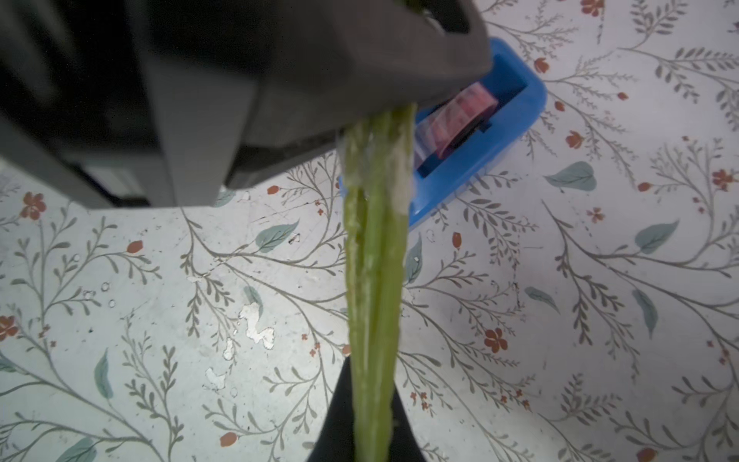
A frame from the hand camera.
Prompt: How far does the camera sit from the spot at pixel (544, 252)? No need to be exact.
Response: Roughly 7 in.

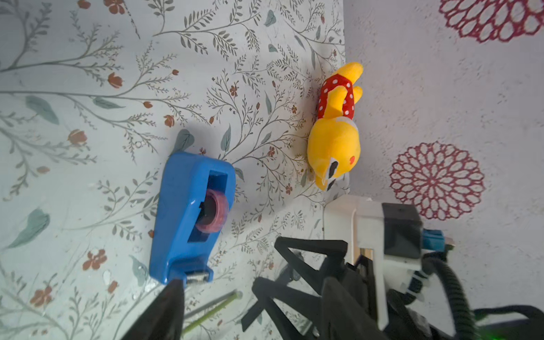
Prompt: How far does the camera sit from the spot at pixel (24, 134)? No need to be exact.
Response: Roughly 6 in.

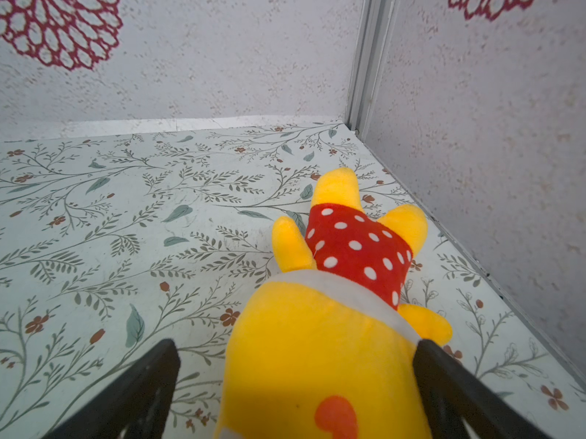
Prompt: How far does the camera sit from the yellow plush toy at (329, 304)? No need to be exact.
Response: Roughly 4 in.

